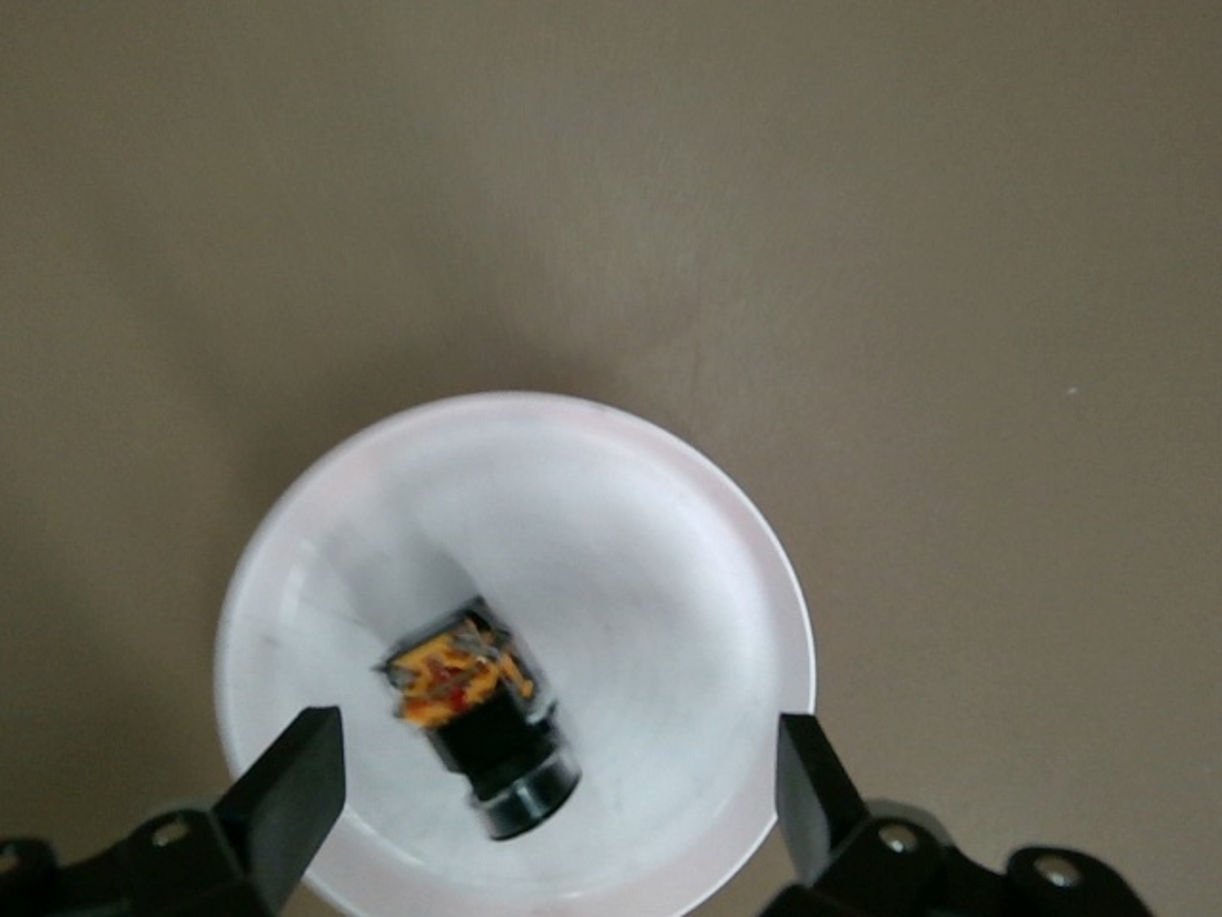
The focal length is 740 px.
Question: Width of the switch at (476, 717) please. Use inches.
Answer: 1.5 in

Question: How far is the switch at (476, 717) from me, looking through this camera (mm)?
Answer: 217 mm

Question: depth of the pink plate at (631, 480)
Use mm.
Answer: 229 mm

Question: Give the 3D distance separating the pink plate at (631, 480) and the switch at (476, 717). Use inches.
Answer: 3.3 in

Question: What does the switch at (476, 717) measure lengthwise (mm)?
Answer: 65 mm

